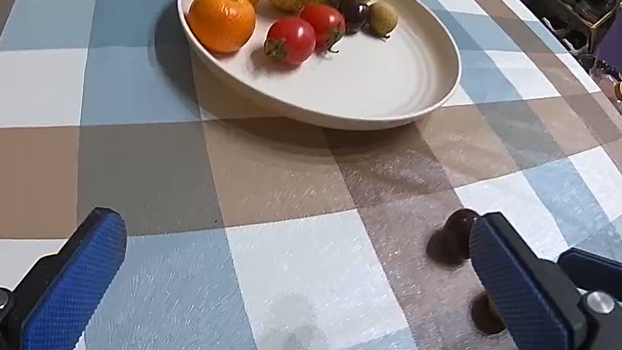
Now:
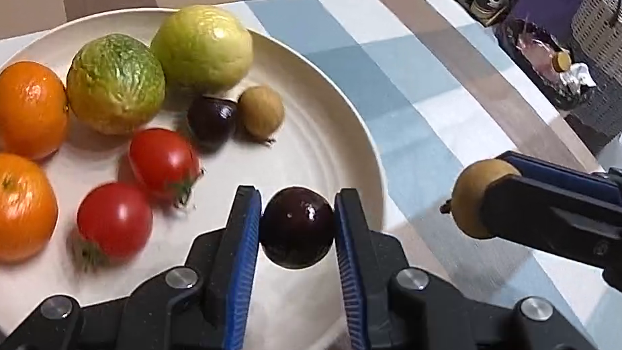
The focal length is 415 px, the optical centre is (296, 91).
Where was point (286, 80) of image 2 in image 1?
[398, 9]
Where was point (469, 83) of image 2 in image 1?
[529, 52]
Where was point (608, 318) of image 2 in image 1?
out of view
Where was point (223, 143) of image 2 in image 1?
[355, 30]
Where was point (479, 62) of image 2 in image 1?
[539, 43]
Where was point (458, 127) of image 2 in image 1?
[516, 71]
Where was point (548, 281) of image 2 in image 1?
[580, 179]
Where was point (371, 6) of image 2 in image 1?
out of view
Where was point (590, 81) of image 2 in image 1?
out of view
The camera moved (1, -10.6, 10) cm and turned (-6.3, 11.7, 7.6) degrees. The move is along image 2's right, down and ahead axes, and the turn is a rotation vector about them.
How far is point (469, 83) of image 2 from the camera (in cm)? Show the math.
Match in image 1: (529, 52)
Lens distortion: too large to triangulate
Estimated depth: about 31.8 cm
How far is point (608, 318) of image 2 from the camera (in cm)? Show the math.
Match in image 1: out of view, so can't triangulate
Estimated depth: about 18.5 cm
